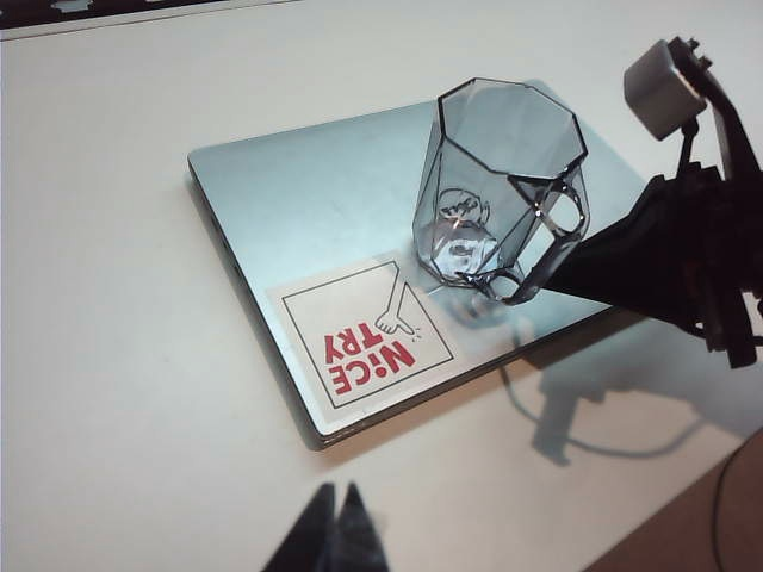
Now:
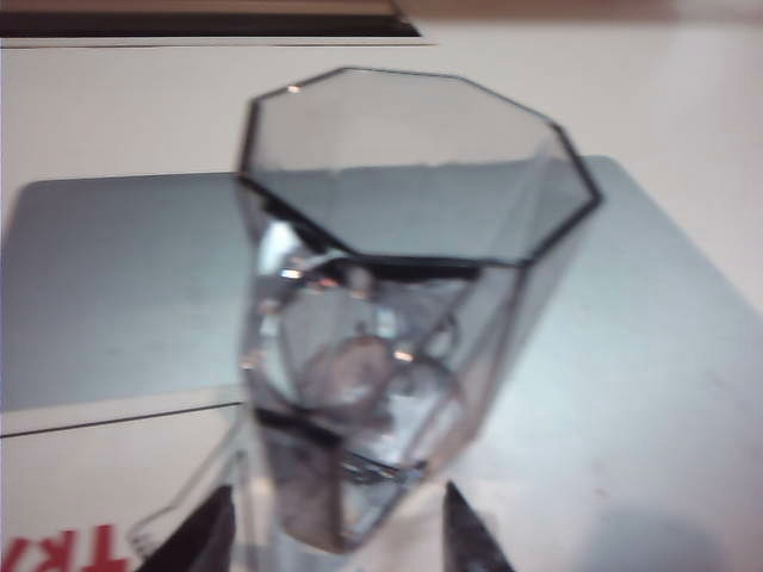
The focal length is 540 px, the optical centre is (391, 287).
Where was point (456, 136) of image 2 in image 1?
[434, 70]
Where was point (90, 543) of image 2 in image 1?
[359, 331]
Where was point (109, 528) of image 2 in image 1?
[365, 323]
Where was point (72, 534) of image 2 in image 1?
[349, 329]
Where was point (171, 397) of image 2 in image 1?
[358, 264]
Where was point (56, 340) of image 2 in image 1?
[281, 244]
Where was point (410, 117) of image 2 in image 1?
[397, 57]
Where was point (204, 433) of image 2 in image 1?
[384, 277]
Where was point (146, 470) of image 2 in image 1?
[366, 298]
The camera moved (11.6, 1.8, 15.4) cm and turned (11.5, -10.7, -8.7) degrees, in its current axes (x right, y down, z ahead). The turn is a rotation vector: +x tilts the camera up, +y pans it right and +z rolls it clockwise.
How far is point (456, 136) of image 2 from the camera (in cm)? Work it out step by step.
In image 1: (434, 70)
Lens distortion: small
Corrected for the turn = (434, 70) rotated by (-11.5, 10.7, 8.7) degrees = (557, 198)
Disparity in x = 557 − 456 = 101 px
Pixels from centre = 557 − 391 = 166 px
Depth = (focal length × move right − pixels from centre × move ahead) / disparity = (540 × 11.6 − 166 × 15.4) / 101 = (6264 − 2556.4) / 101 = 3707.6 / 101 = 36.7 cm
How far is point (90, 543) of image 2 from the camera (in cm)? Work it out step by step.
In image 1: (359, 331)
Lens distortion: small
Corrected for the turn = (359, 331) rotated by (-11.5, 10.7, 8.7) degrees = (446, 446)
Disparity in x = 446 − 90 = 356 px
Pixels from centre = 446 − 391 = 55 px
Depth = (focal length × move right − pixels from centre × move ahead) / disparity = (540 × 11.6 − 55 × 15.4) / 356 = (6264 − 847) / 356 = 5417 / 356 = 15.2 cm
